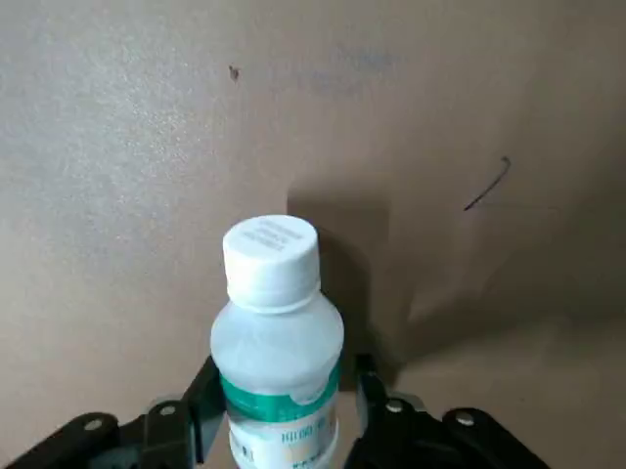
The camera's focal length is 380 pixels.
What's the spatial distance between the spot at (513, 101) and the disinfectant at (278, 322)? No need to be exact.
=> ~9 centimetres.
how far between the spot at (510, 304) and the spot at (420, 245)
No need to be exact.
=> ~4 centimetres.
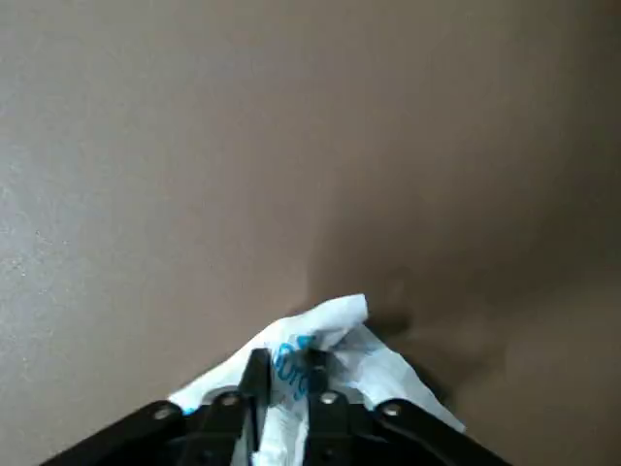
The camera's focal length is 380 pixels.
What's the spatial distance between the packet at (289, 363) and the spot at (576, 237)? No need to be exact.
=> ~12 centimetres.
how far between the spot at (114, 99) and the spot at (219, 111)
No need to be exact.
=> ~4 centimetres.
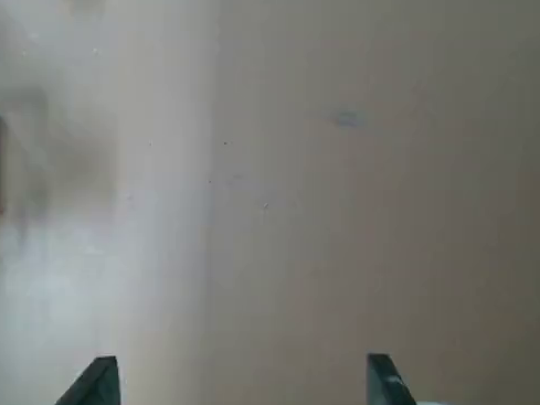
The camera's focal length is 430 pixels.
What's the spatial distance between the spot at (252, 384) and the spot at (510, 245)? No need to be exact.
=> ~41 centimetres.
how far between the spot at (112, 213) and the spot at (91, 67)
No need to be exact.
=> ~20 centimetres.
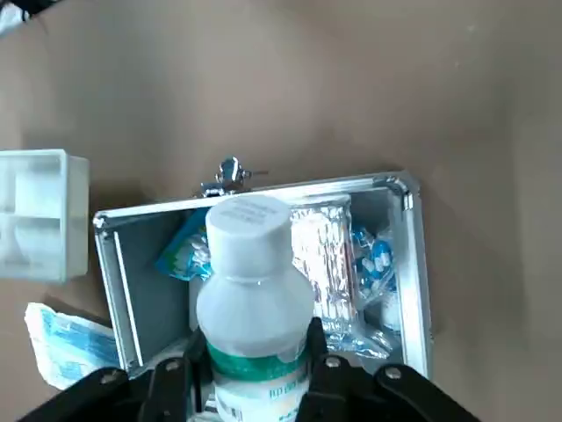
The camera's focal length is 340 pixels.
What's the spatial distance between the spot at (22, 400) and the disinfectant at (255, 309)? No need to be exact.
=> ~74 centimetres.
how far between the spot at (226, 213) and the spot at (388, 178)
No need to be exact.
=> ~10 centimetres.
